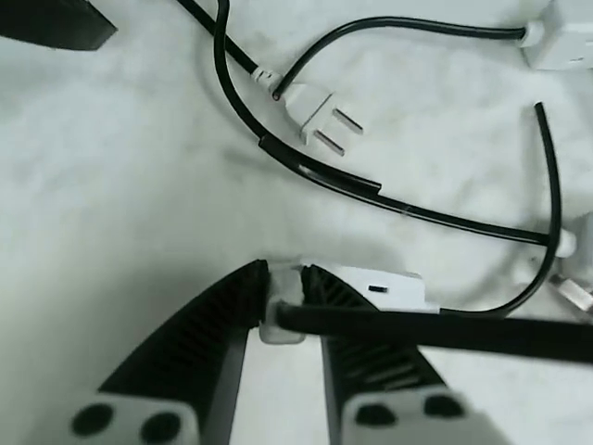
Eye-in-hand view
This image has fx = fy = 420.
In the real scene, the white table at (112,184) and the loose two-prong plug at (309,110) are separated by 0.09 meters, point to point.
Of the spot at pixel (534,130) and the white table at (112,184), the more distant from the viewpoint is the spot at pixel (534,130).
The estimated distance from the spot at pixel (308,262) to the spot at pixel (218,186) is 0.05 meters.
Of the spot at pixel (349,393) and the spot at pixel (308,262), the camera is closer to the spot at pixel (349,393).
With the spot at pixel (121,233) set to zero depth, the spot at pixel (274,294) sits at -0.04 meters.
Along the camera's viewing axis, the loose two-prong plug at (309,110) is 0.18 meters out.
